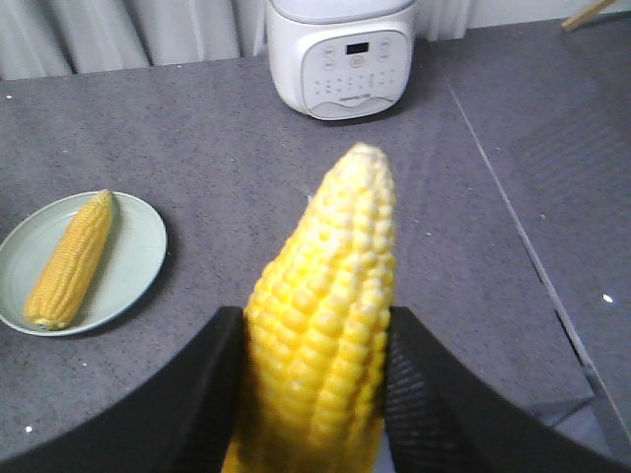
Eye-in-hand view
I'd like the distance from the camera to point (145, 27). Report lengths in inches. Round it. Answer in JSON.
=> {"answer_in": 31}
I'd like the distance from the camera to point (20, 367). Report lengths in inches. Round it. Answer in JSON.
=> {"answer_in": 20}
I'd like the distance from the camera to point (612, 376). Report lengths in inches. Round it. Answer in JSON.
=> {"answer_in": 19}
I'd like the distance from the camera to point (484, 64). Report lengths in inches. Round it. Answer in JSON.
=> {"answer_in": 32}
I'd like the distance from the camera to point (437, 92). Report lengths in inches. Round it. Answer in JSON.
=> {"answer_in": 30}
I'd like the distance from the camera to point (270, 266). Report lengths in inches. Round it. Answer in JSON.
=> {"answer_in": 5}
